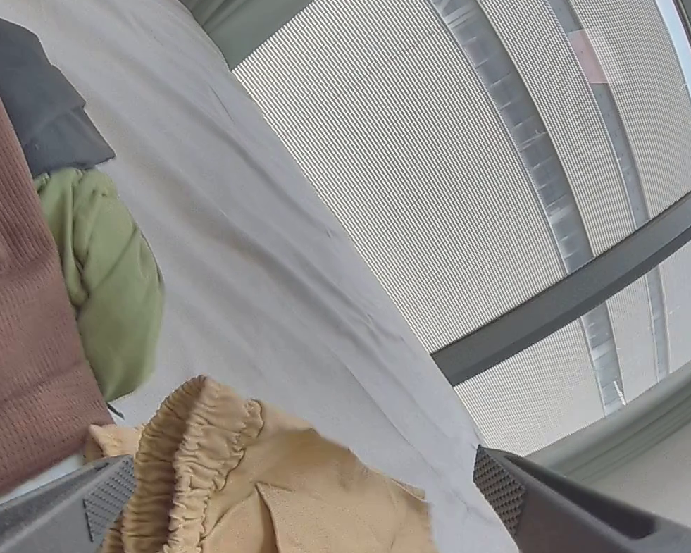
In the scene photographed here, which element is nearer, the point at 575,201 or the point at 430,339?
the point at 575,201

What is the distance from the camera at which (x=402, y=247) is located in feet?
4.28

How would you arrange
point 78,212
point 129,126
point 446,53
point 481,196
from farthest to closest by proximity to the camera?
point 481,196 → point 446,53 → point 129,126 → point 78,212

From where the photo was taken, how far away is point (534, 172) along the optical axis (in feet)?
3.96

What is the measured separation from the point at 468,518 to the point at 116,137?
86.1cm

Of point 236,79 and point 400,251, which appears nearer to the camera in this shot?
point 236,79

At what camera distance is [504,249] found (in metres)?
1.34

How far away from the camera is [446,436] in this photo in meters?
0.84

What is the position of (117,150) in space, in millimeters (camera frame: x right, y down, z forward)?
(-191, -109, 264)

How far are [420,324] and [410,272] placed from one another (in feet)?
0.80

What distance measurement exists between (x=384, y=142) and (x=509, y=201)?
19.75 inches

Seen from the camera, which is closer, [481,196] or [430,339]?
[481,196]

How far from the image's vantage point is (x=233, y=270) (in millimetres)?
352

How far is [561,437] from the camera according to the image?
162.1 cm

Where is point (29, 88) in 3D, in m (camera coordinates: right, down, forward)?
(-0.163, -0.101, 0.136)

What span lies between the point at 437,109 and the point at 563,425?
1.53m

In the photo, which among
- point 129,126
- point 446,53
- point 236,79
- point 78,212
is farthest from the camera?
point 446,53

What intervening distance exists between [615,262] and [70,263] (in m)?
1.69

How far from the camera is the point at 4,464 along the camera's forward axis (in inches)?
3.07

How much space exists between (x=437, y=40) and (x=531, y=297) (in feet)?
3.38

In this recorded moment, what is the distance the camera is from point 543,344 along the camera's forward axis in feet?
4.60

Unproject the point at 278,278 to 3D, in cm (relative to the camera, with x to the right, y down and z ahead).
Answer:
(-8.1, 0.2, 43.8)

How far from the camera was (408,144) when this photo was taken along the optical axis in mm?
1140
